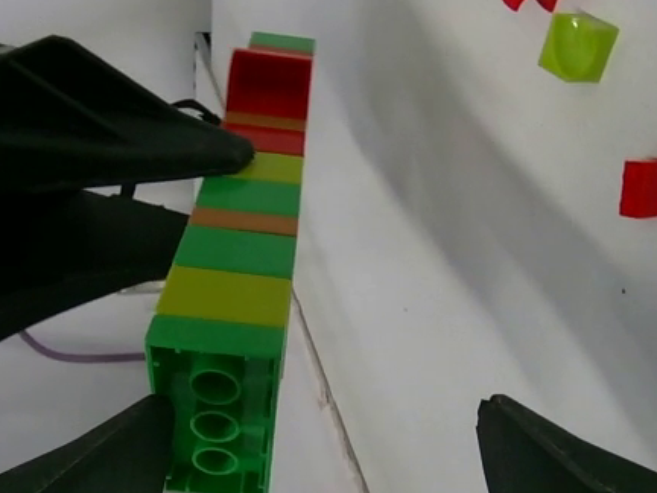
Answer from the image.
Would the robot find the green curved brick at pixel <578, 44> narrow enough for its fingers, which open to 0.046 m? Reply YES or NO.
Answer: YES
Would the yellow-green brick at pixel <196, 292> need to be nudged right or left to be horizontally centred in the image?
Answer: right
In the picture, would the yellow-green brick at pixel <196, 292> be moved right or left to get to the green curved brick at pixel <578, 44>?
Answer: right
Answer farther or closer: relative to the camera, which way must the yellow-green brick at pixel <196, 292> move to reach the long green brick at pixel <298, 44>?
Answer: farther
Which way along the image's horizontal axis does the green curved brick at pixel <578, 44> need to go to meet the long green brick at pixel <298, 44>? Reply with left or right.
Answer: left
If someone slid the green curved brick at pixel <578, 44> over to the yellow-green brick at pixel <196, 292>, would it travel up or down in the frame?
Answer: down
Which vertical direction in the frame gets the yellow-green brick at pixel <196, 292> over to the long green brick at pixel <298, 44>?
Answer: up
